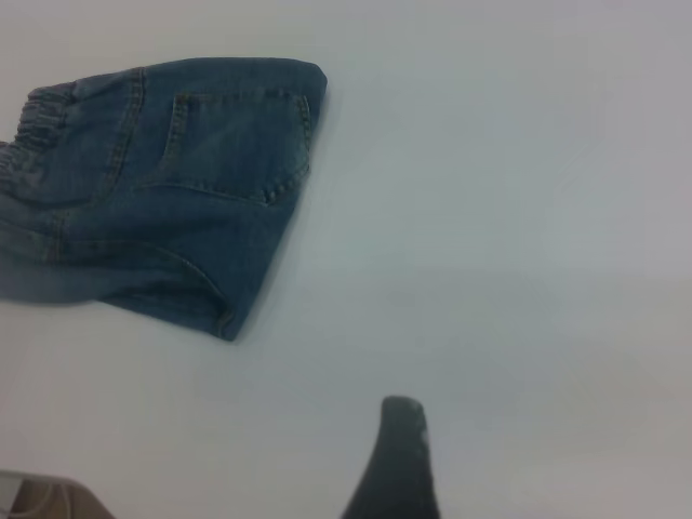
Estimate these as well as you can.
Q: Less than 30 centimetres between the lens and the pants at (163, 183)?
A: nope
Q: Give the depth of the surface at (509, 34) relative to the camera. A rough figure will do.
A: roughly 58 centimetres
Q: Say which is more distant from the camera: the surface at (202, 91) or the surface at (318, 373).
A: the surface at (202, 91)
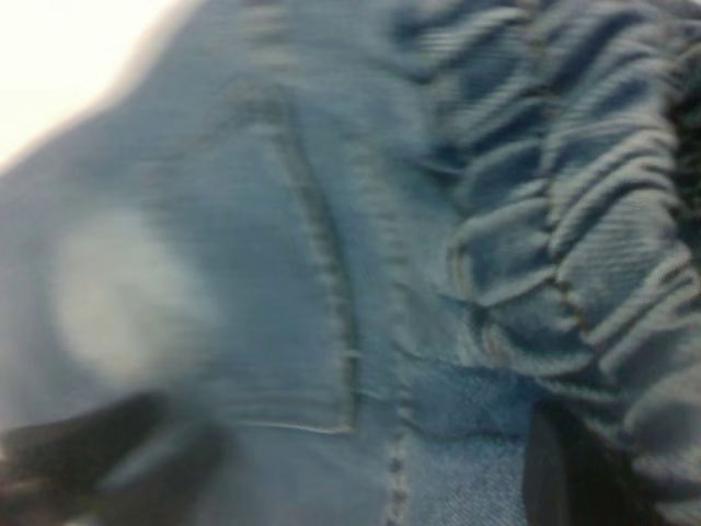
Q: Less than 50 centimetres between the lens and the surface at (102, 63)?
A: yep
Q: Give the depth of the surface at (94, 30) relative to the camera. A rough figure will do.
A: roughly 29 centimetres
